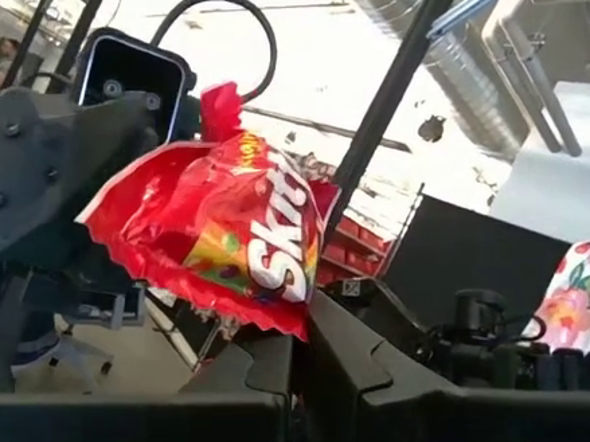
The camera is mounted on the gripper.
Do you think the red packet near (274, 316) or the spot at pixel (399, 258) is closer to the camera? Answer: The red packet near (274, 316) is closest.
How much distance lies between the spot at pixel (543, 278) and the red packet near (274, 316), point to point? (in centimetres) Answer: Close to 234.3 centimetres.
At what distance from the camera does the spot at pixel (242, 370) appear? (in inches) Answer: Roughly 2.5 inches.
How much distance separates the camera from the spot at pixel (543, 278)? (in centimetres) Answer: It's roughly 211.0 centimetres from the lens.
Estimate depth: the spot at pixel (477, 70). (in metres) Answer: Roughly 3.368 metres from the viewpoint.
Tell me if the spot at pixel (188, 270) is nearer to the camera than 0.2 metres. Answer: yes
